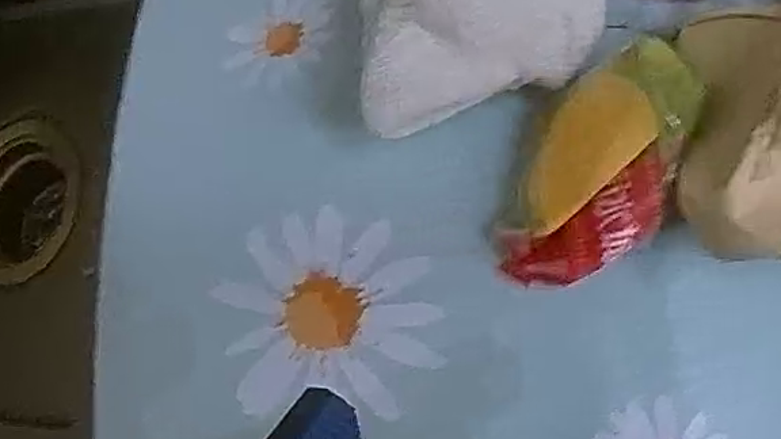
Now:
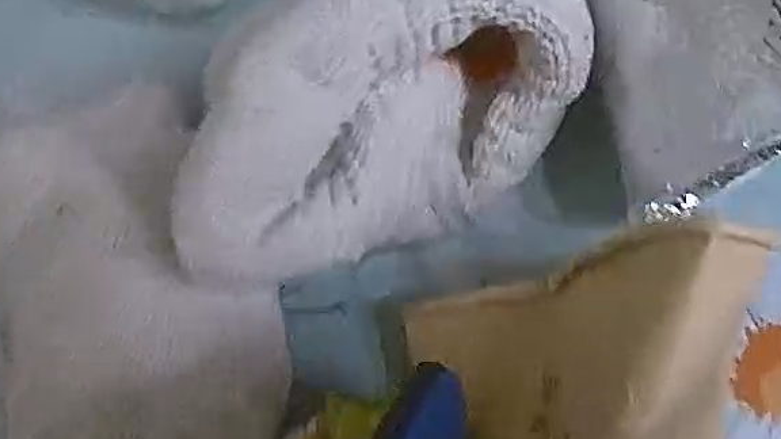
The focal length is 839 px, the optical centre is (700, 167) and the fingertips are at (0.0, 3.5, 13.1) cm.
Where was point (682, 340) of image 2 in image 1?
out of view
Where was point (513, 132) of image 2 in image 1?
out of view
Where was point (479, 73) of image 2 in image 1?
out of view
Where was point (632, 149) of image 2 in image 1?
out of view
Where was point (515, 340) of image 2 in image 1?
[764, 35]
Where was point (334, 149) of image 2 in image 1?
out of view
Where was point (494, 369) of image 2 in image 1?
[748, 47]
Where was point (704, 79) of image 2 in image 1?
out of view
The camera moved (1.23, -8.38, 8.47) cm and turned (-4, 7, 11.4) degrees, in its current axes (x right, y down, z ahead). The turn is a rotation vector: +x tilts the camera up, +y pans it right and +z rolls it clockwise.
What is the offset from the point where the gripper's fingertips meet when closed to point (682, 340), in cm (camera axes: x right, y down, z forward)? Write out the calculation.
Same point in image 1: out of view, so can't triangulate
Depth by eye: about 12.2 cm
Right of the camera = (x - centre x) * depth / focal length = (682 - 700) * 12.2 / 839 = -0.3 cm
Down from the camera = (y - centre y) * depth / focal length = (340 - 167) * 12.2 / 839 = 2.5 cm
Offset = (right, down, depth) - fingertips = (-0.3, 2.5, 12.2) - (0.0, 3.5, 13.1) = (-0.3, -1.0, -0.9) cm
Between the fingers? maybe
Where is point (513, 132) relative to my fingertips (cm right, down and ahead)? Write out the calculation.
Same point in image 1: out of view, so can't triangulate
Depth by eye: about 16.5 cm
Right of the camera = (x - centre x) * depth / focal length = (513 - 700) * 16.5 / 839 = -3.7 cm
Down from the camera = (y - centre y) * depth / focal length = (132 - 167) * 16.5 / 839 = -0.7 cm
Offset = (right, down, depth) - fingertips = (-3.7, -0.7, 16.5) - (0.0, 3.5, 13.1) = (-3.7, -4.2, 3.4) cm
Between the fingers? no
